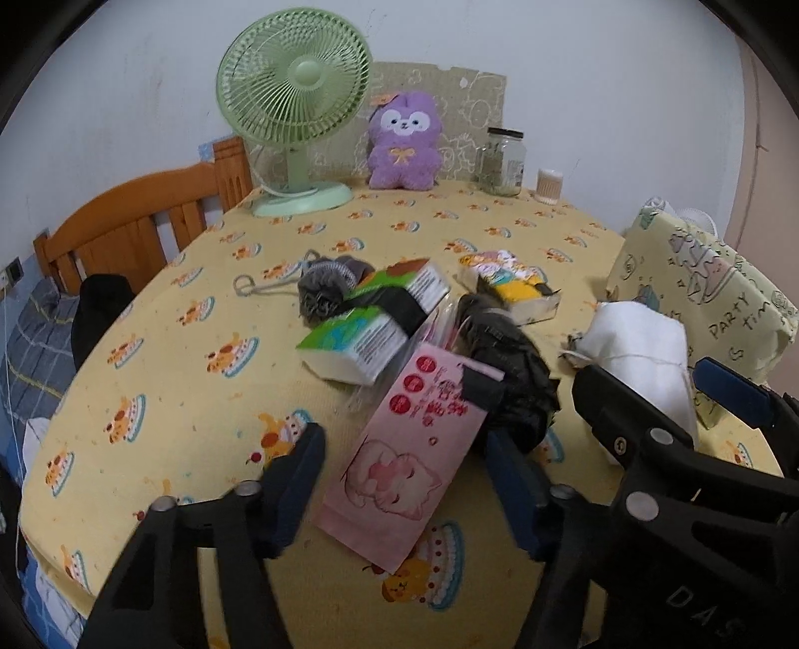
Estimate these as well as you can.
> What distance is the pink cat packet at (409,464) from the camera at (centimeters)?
around 11.0 cm
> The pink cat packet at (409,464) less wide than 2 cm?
nope
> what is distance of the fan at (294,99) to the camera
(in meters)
around 0.267 m
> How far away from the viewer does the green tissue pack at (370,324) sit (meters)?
around 0.132 m
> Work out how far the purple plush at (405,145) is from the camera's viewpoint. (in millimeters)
around 465 mm
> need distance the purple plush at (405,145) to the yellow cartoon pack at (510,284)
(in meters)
around 0.424 m
